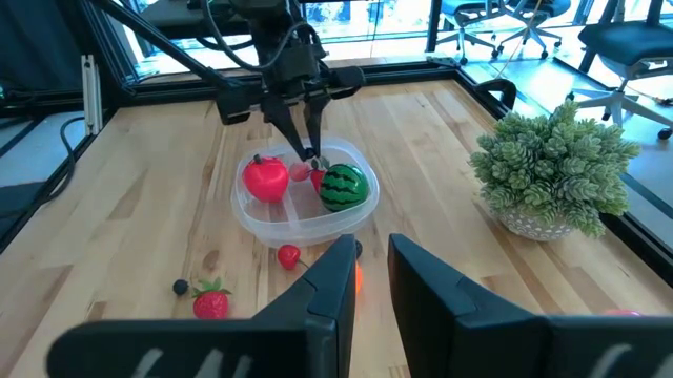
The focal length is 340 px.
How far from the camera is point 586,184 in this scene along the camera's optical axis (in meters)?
0.305

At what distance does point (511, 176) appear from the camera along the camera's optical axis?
0.336m

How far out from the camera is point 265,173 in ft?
1.384

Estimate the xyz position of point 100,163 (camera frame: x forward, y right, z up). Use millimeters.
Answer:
(545, -391, 42)

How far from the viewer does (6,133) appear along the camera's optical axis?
63.1cm

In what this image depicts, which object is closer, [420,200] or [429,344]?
[429,344]

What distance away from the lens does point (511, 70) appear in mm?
3173

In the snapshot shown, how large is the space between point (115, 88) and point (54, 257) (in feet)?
1.394

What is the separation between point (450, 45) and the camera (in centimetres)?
350.3

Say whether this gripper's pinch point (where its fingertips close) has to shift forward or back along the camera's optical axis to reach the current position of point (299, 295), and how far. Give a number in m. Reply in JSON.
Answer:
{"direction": "back", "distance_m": 0.043}

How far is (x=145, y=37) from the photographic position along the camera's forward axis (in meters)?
0.641

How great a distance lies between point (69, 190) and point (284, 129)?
1.137 ft

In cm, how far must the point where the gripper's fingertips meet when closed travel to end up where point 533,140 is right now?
29.1

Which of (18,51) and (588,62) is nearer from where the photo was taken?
(18,51)

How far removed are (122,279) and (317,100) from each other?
304mm

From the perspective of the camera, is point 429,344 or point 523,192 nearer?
point 429,344

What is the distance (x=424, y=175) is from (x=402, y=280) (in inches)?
16.82

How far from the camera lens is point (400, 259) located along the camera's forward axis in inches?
3.44

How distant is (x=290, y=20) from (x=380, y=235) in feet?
0.879

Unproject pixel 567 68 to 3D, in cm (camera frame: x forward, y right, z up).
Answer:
(317.1, 210.9, 113.5)

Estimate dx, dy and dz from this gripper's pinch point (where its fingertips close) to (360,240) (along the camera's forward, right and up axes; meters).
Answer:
(0.296, 0.010, -0.043)

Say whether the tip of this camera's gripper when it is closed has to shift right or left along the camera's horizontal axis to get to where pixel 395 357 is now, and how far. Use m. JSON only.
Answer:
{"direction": "right", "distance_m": 0.038}

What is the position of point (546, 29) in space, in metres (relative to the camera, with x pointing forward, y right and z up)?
(3.464, 2.088, 1.639)

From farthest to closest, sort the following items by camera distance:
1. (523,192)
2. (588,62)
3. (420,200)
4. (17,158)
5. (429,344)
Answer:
(588,62), (17,158), (420,200), (523,192), (429,344)

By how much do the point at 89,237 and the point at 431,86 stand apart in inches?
26.39

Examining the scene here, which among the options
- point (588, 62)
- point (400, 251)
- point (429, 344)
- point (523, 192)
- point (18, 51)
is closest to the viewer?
point (429, 344)

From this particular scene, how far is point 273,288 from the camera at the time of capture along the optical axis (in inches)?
14.26
